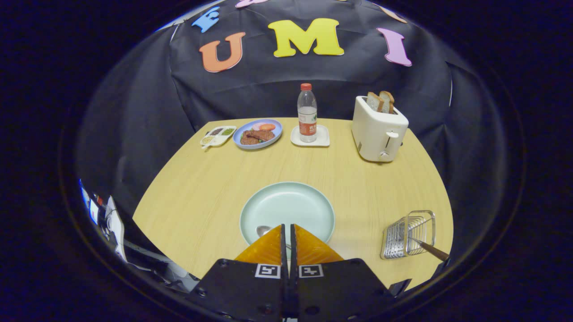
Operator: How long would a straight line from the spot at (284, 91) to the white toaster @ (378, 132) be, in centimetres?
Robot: approximately 52.7 cm
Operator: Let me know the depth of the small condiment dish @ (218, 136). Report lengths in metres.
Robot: approximately 0.569 m
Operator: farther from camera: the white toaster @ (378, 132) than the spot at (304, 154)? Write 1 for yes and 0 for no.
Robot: 0
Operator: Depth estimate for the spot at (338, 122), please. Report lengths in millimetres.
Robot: approximately 592 mm
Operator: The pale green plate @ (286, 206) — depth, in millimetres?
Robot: approximately 318 mm
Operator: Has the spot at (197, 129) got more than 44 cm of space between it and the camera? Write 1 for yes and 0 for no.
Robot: 1
